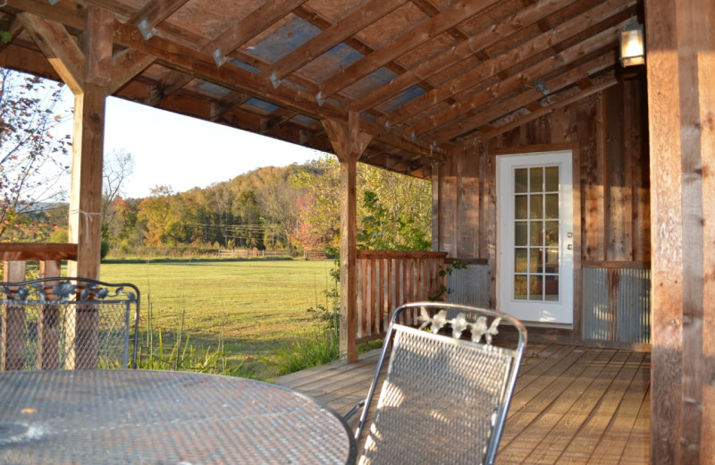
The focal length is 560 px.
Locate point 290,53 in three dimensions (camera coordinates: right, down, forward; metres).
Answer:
(-0.46, -1.23, 3.84)

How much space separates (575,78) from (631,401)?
3299 millimetres

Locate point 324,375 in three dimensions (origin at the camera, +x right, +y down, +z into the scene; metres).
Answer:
(-0.26, 1.12, 4.41)

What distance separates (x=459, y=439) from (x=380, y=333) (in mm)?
4104

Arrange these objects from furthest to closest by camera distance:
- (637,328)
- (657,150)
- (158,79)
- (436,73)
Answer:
(637,328)
(436,73)
(158,79)
(657,150)

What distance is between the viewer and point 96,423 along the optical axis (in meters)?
1.15

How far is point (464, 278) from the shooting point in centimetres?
659

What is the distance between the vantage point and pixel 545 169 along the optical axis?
251 inches

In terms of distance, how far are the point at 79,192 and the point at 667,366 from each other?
8.90 feet

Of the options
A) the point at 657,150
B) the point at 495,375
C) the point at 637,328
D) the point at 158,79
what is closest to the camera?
the point at 495,375

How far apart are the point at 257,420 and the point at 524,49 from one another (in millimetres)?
4409

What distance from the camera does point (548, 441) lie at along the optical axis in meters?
2.94

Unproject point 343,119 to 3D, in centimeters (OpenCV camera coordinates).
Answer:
(-12, -97, 482)

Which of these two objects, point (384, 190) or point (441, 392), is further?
point (384, 190)

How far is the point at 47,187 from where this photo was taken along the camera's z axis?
15.1 ft

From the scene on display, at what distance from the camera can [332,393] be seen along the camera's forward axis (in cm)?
378

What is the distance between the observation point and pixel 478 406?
1317 millimetres

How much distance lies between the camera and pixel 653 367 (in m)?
2.14

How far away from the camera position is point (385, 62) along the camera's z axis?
404 centimetres

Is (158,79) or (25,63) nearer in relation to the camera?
(25,63)

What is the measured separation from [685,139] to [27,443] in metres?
2.22

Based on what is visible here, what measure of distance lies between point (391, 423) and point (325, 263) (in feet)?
61.5

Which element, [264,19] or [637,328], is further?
[637,328]
